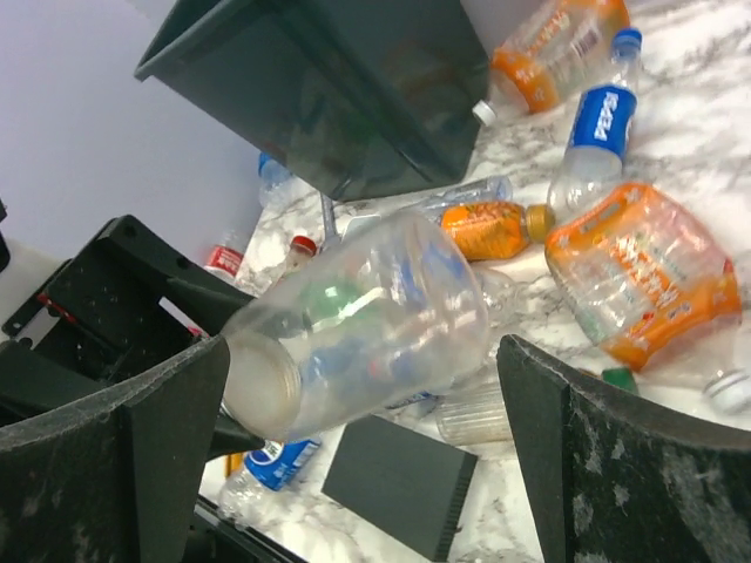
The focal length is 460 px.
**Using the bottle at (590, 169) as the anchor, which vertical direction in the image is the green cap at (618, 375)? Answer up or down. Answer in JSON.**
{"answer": "down"}

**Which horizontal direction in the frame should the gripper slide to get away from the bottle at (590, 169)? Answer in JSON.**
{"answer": "left"}

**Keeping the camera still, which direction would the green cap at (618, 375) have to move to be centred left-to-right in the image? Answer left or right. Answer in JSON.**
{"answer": "left"}

